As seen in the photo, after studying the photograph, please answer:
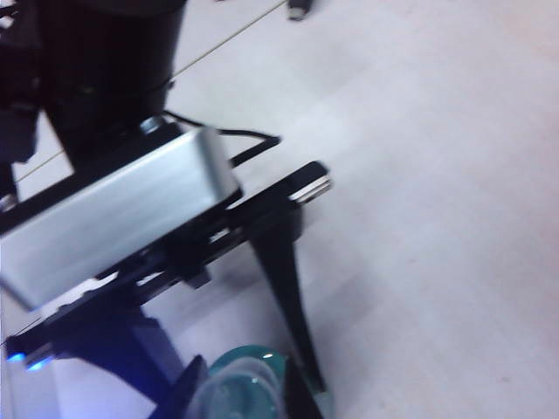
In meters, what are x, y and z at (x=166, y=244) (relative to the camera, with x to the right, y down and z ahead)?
(-0.055, 0.017, 0.186)

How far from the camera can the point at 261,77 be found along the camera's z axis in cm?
34.0

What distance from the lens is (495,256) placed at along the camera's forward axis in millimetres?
223

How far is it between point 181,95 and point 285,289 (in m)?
0.248

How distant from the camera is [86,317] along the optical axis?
16.7 cm

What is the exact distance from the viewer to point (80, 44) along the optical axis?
6.05 inches

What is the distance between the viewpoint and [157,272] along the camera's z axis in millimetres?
195

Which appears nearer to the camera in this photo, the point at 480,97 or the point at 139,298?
the point at 139,298

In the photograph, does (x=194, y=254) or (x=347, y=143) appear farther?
(x=347, y=143)

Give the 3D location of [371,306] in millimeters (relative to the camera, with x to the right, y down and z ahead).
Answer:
(51, 57, 231)

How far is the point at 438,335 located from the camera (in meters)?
0.214

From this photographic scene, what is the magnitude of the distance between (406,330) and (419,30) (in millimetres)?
229

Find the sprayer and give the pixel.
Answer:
(255, 356)

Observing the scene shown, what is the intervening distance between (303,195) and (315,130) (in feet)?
0.393

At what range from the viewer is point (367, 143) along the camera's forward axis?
0.280 metres

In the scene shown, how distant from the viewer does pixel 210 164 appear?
110mm

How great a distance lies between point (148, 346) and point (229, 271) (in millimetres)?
98

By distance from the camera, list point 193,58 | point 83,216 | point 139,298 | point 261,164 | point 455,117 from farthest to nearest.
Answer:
point 193,58, point 261,164, point 455,117, point 139,298, point 83,216

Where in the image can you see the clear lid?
[238, 391]
